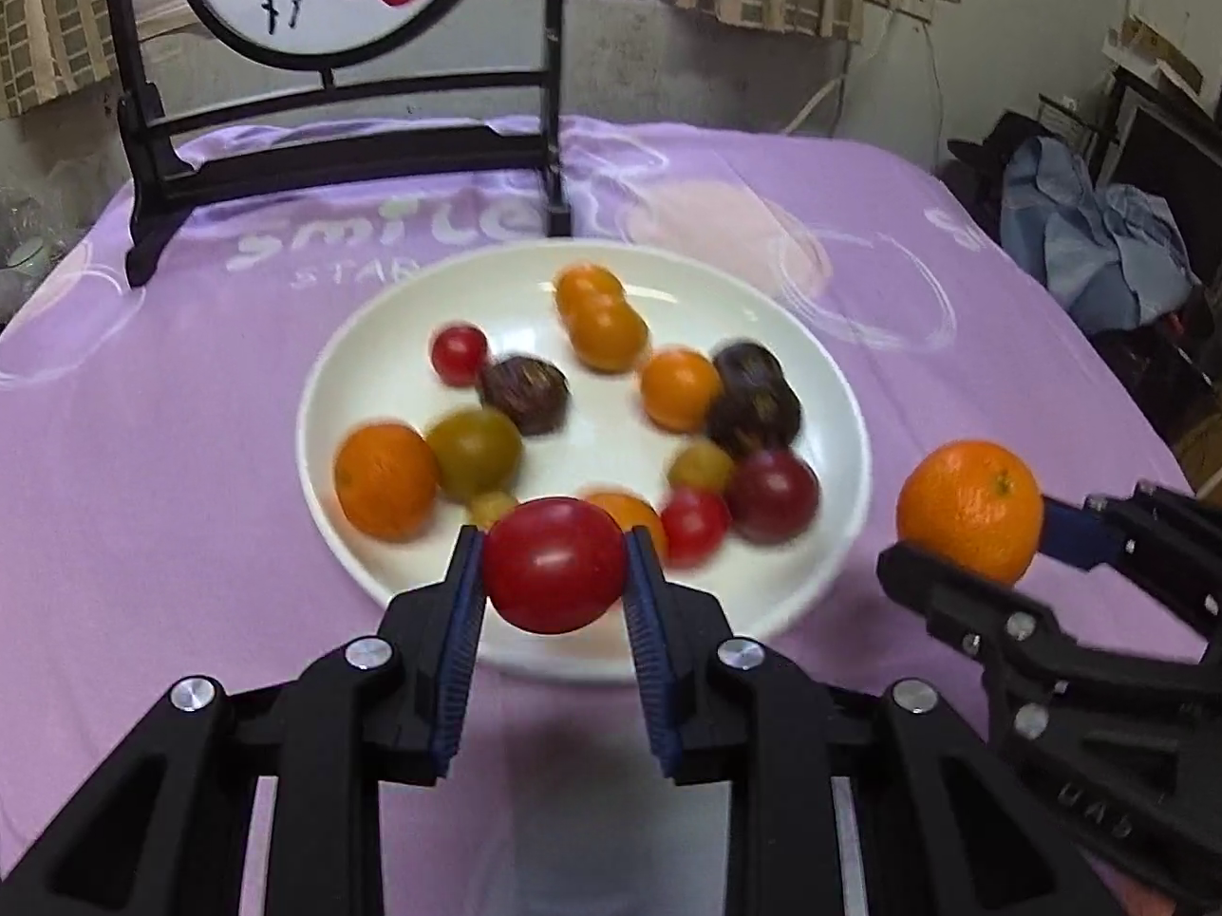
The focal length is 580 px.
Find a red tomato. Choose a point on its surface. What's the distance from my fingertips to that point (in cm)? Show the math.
Where the fingertips would meet: pixel (550, 553), depth ≈ 13.1 cm
Red tomato: pixel (552, 562), depth ≈ 10.7 cm
Ahead = object depth − fingertip depth = 10.7 − 13.1 = -2.4 cm
Right of the fingertips ≈ 0.0 cm
Down from the fingertips ≈ -0.4 cm
Total distance = √(ahead² + right² + down²) = √((-2.4)² + 0.0² + (-0.4)²) = 2.4 cm
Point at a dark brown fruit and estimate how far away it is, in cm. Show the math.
Location: (531, 390)
Edge pixels: (492, 363), (563, 419)
Size in pixels = √((563 − 492)² + (419 − 363)²) = 90 px
Real size ≈ 4.1 cm
Depth = focal length × real size / size in pixels = 580 × 4.1 / 90 = 26.4 cm
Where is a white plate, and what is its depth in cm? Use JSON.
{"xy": [372, 369], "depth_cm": 28.2}
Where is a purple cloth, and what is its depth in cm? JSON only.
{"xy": [103, 532], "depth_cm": 22.1}
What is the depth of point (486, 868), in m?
0.146
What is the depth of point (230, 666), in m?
0.188
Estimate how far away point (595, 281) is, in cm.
31.0
